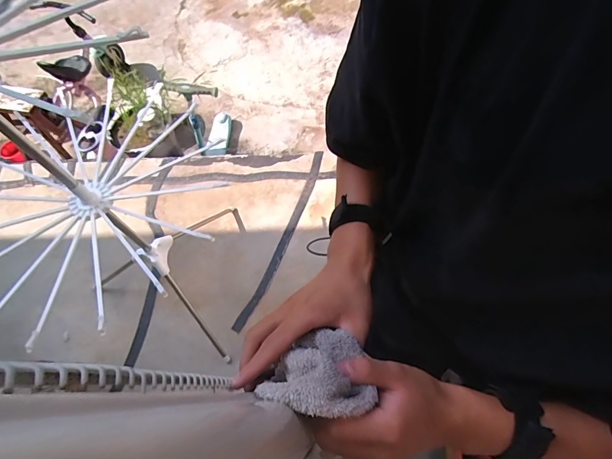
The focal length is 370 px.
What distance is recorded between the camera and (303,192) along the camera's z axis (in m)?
1.71

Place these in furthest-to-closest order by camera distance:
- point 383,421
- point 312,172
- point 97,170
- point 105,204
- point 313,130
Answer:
point 313,130 → point 97,170 → point 312,172 → point 105,204 → point 383,421

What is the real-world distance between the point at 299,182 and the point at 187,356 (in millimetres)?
903

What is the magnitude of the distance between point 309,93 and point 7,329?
2.19 meters

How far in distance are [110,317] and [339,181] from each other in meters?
1.49

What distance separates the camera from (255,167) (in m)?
1.85

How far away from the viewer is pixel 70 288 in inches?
63.62

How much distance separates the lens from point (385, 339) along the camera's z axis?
1.625ft

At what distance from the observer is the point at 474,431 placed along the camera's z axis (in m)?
0.29

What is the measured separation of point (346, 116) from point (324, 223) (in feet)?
4.18

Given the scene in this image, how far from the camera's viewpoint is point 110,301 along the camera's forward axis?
1587mm

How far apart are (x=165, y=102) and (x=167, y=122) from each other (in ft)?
0.38

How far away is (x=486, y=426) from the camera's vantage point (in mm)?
293

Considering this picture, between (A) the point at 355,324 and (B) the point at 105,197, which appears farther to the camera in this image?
(B) the point at 105,197

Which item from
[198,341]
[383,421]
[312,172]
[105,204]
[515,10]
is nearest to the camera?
[515,10]

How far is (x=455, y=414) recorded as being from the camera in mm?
292

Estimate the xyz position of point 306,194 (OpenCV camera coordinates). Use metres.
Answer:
(0.003, -0.163, 1.716)

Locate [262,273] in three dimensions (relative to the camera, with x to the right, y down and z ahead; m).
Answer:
(-0.188, 0.190, 1.578)

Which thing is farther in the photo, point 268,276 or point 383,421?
point 268,276

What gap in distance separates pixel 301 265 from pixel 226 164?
711mm

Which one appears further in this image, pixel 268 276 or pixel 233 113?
pixel 233 113

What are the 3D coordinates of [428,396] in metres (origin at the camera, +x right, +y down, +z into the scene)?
(0.098, 0.134, 0.293)

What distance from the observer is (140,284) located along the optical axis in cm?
164.4
